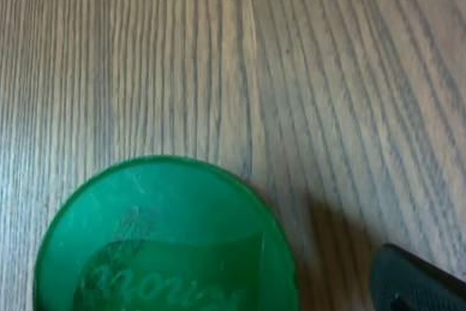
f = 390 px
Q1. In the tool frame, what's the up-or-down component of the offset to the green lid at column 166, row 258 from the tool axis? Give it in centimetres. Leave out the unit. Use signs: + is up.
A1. 0.6

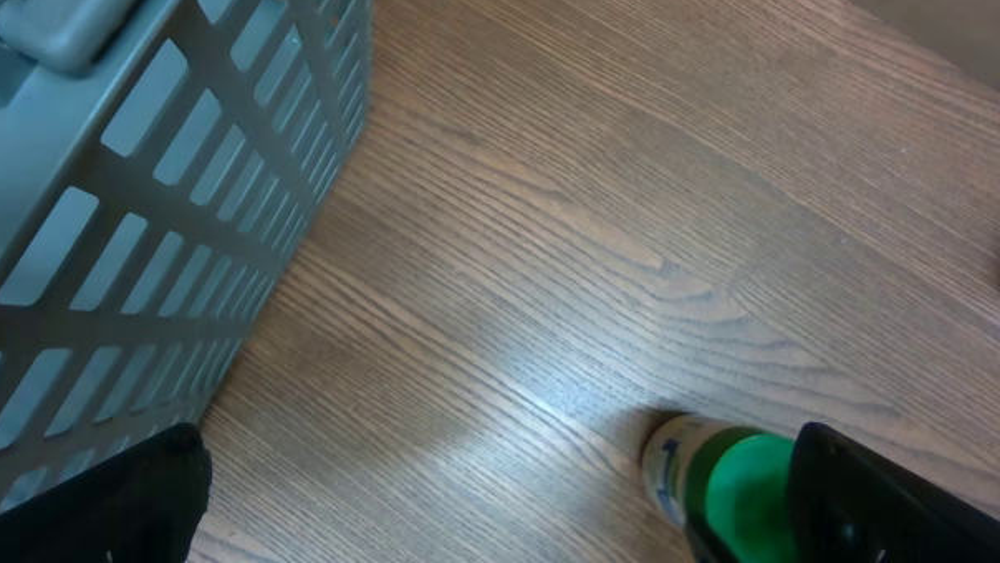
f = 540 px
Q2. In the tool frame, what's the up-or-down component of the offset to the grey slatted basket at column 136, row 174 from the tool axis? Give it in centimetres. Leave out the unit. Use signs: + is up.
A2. 4.0

